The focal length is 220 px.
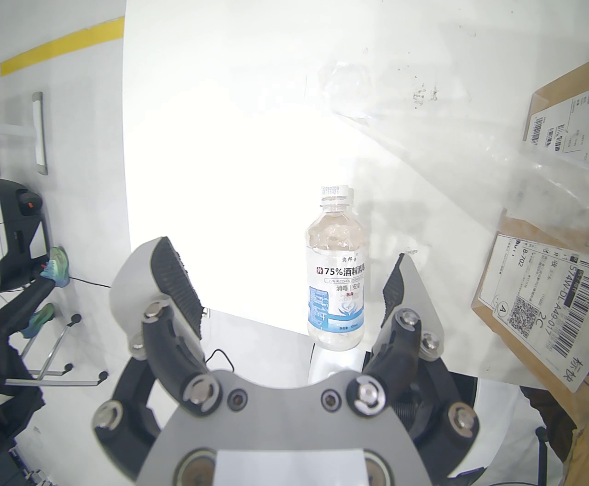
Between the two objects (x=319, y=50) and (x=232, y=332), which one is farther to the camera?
(x=232, y=332)

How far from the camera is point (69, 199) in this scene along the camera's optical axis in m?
1.25

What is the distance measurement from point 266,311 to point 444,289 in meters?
0.23

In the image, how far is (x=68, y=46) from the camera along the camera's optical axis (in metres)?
1.02

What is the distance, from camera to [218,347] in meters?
1.20

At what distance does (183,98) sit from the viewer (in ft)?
0.94

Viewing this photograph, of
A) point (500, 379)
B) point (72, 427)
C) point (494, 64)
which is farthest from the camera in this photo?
point (72, 427)

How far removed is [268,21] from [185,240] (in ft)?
0.99

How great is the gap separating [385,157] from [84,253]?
1.75 m

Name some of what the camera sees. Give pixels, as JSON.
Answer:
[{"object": "small clear bottle", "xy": [335, 276]}, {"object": "clear plastic bag", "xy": [414, 138]}]

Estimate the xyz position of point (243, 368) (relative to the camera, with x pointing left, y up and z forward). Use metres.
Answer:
(0.238, -0.667, 1.180)

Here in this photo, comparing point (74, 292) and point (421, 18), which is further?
point (74, 292)

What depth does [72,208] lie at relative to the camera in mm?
1258

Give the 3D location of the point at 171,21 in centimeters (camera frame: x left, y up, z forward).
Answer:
(15.4, 29.8, 26.7)

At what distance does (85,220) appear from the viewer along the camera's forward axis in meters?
1.25

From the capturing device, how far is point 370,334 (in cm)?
29.3

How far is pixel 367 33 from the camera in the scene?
0.22 metres

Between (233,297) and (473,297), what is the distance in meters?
0.31
